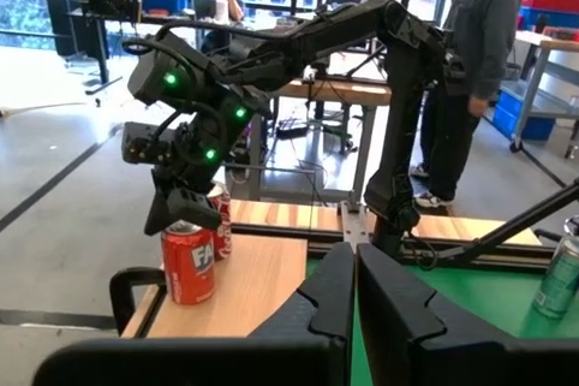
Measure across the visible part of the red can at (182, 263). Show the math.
Physical size ~ 6.4 cm
Opposite edges: (164, 264), (213, 262)
Size in pixels = sqrt((213 - 164)**2 + (264 - 262)**2) = 49 px
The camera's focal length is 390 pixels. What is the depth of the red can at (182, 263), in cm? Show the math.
Depth = focal length * physical size / size in pixels = 390 * 6.4 / 49 = 50.9 cm
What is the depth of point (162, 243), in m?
0.51
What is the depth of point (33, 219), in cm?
210.5
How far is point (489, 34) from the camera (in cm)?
172.2
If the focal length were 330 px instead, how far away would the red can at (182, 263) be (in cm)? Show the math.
Depth = focal length * physical size / size in pixels = 330 * 6.4 / 49 = 43.1 cm
